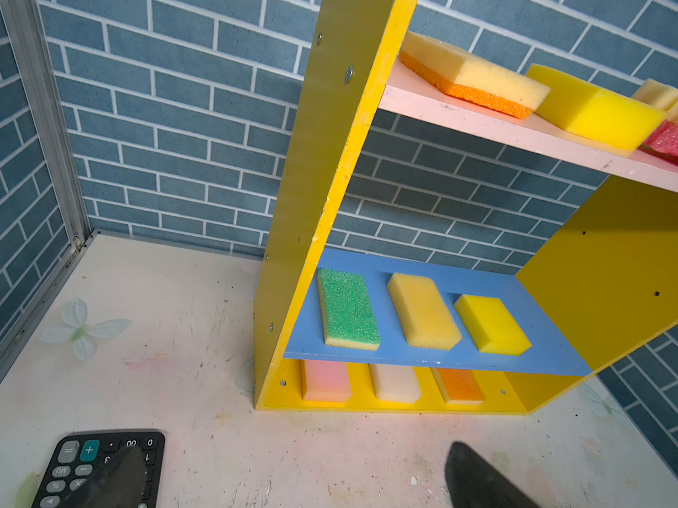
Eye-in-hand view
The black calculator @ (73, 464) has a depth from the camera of 287 millimetres.
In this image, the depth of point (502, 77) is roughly 235 millimetres.
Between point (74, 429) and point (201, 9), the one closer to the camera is point (74, 429).
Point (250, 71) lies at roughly 488 millimetres from the camera.
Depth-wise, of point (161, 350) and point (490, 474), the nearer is point (490, 474).
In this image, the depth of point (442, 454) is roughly 490 millimetres.
